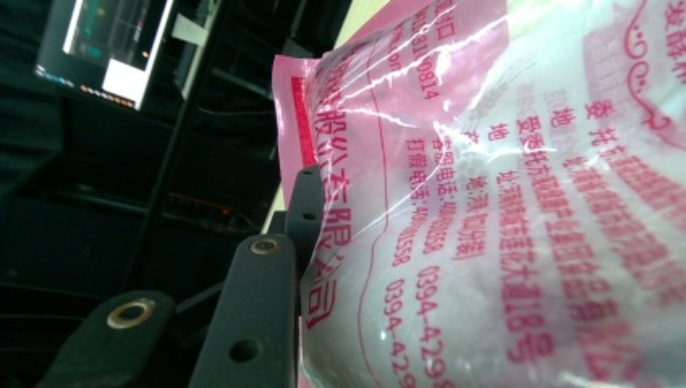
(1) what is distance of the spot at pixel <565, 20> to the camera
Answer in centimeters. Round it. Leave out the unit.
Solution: 9
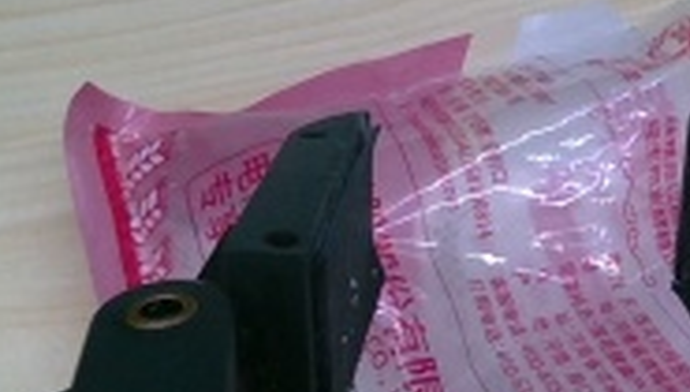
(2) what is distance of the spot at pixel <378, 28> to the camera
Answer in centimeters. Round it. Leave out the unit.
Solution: 25
